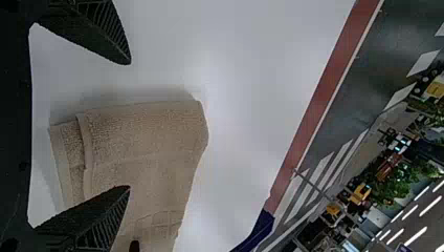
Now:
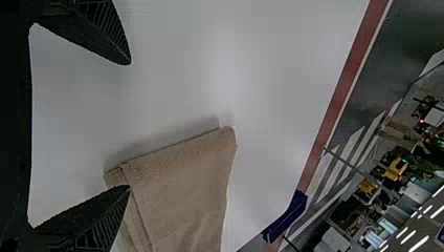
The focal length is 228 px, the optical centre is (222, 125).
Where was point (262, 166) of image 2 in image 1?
[225, 197]
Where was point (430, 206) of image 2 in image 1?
[389, 231]
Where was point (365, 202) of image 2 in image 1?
[331, 224]
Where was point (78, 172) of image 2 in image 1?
[50, 209]
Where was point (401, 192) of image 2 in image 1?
[364, 216]
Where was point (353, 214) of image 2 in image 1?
[319, 235]
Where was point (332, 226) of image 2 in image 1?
[298, 246]
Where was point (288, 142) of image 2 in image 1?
[251, 176]
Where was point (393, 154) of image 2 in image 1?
[358, 180]
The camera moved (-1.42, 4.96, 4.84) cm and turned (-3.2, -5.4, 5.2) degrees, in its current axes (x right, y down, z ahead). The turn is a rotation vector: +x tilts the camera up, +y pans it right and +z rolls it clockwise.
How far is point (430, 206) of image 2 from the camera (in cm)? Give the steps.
In image 1: (389, 231)
Lens distortion: small
Corrected for the turn = (389, 231) rotated by (3.2, 5.4, -5.2) degrees = (429, 206)
Parallax in x = 429 - 430 = -1 px, too small to triangulate
Estimated depth ≈ 748.4 cm
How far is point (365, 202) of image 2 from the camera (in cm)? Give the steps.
In image 1: (331, 224)
Lens distortion: small
Corrected for the turn = (331, 224) rotated by (3.2, 5.4, -5.2) degrees = (364, 203)
Parallax in x = 364 - 365 = -1 px, too small to triangulate
Estimated depth ≈ 730.4 cm
